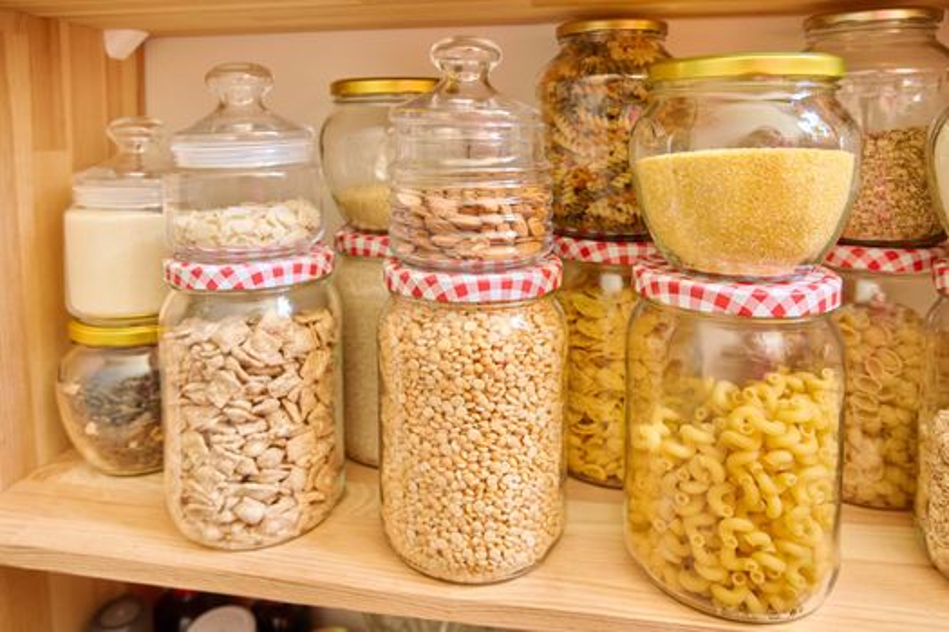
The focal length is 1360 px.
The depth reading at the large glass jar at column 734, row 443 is 27.2 in.
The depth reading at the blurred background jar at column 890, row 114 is 30.8 in.
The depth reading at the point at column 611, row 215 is 32.0 in.
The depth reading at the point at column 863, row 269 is 31.3 in.
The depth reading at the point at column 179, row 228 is 30.8 in.
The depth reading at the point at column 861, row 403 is 31.8 in.
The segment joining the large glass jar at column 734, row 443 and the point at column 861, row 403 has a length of 6.1 in.
